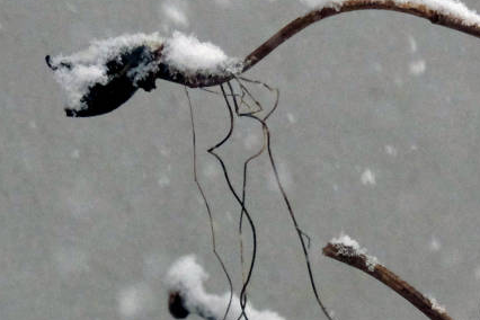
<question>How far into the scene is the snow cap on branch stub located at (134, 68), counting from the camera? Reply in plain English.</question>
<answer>The camera sees the snow cap on branch stub located at (134, 68) at a depth of 80.2cm.</answer>
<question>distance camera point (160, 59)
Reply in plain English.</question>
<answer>The distance between the lens and point (160, 59) is 80.6cm.</answer>
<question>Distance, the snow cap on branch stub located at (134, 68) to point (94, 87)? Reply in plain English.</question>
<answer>From the snow cap on branch stub located at (134, 68) to point (94, 87) it is 2.4cm.</answer>
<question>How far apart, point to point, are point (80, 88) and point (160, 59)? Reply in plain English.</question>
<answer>As the crow flies, point (80, 88) to point (160, 59) is 4.6cm.</answer>
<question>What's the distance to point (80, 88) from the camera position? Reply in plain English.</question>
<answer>Point (80, 88) sits 79.5cm from the camera.</answer>
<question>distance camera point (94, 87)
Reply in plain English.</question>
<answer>In this image, the depth of point (94, 87) is roughly 79.5cm.</answer>
